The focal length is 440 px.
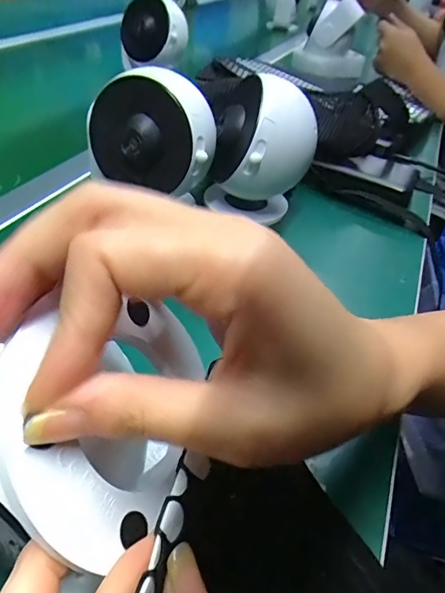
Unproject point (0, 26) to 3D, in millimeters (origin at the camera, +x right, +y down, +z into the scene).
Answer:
(-652, -793, 1289)

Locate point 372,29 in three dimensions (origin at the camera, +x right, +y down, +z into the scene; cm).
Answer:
(27.2, -48.6, 79.9)

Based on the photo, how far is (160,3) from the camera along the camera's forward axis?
661 millimetres

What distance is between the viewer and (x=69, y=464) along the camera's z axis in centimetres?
10.9

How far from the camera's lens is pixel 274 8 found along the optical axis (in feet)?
3.905

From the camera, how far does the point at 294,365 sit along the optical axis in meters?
0.103

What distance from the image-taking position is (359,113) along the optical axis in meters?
0.516

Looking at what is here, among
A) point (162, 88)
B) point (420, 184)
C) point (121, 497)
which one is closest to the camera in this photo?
point (121, 497)

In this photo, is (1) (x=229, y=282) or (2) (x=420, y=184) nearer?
(1) (x=229, y=282)

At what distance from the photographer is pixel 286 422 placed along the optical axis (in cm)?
10.4

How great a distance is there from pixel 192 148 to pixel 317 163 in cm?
20.0

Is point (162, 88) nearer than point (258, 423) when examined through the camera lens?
No

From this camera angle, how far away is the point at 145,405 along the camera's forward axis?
0.338 ft

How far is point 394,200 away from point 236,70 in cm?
37.7

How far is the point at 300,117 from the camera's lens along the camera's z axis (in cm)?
39.0

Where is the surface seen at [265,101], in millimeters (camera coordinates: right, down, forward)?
(40, -180, 404)

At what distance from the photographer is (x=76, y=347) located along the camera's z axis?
0.099m

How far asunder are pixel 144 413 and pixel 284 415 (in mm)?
33

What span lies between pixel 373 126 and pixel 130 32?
430mm

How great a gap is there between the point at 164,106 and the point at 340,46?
2.079ft

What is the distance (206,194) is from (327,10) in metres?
0.532

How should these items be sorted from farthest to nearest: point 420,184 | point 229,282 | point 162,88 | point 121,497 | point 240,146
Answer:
point 420,184
point 240,146
point 162,88
point 121,497
point 229,282

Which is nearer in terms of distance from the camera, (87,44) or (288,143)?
(288,143)
